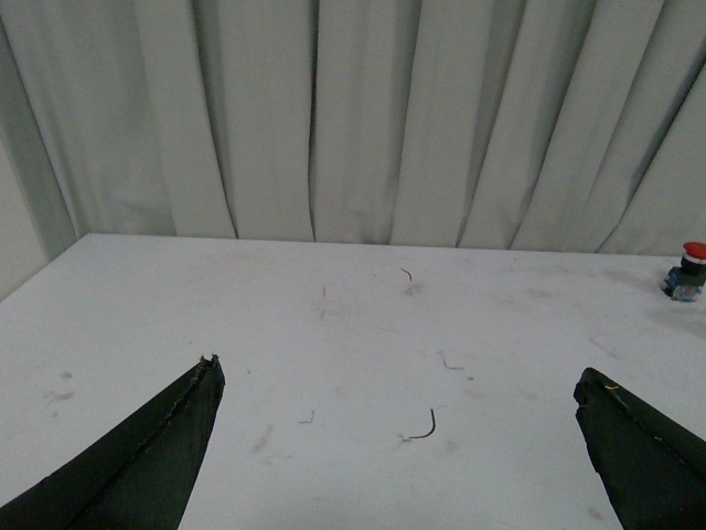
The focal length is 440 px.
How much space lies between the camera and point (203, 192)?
63.5cm

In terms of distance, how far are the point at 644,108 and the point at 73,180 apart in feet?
2.597

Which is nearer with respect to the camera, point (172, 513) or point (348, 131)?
point (172, 513)

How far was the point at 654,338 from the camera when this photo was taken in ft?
1.739

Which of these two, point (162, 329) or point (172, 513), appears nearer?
point (172, 513)

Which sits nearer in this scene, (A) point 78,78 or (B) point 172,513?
(B) point 172,513

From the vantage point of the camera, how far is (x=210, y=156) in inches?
23.58

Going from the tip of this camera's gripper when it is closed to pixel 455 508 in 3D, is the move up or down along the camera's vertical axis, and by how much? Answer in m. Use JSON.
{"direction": "down", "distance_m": 0.162}

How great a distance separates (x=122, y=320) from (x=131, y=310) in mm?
20

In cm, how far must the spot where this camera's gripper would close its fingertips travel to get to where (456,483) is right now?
30.5

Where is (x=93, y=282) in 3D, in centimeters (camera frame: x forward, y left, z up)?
(58.8, 35.2, -1.5)

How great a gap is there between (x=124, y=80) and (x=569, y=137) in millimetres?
581

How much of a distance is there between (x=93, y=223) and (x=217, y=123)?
0.280 m

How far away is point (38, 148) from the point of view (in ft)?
1.938

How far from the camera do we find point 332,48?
1.709ft

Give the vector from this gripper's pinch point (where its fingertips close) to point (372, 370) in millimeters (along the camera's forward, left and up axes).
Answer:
(364, -10, -84)

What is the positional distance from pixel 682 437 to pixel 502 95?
1.828ft

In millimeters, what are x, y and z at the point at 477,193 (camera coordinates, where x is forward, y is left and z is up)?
(637, -178, 112)

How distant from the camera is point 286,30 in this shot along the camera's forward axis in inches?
20.20

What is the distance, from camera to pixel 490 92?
0.561m

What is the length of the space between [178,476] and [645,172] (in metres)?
0.719

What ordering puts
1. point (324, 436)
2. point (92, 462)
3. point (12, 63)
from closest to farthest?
point (92, 462) → point (324, 436) → point (12, 63)

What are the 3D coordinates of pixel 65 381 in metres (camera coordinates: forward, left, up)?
(0.435, 0.288, -0.110)

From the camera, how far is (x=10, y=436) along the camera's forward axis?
14.87 inches

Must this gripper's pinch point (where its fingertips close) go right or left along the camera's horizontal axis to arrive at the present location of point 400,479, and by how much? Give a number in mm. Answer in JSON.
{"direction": "right", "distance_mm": 29}

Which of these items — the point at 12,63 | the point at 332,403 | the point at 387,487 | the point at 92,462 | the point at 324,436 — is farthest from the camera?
the point at 12,63

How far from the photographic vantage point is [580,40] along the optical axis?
0.531 m
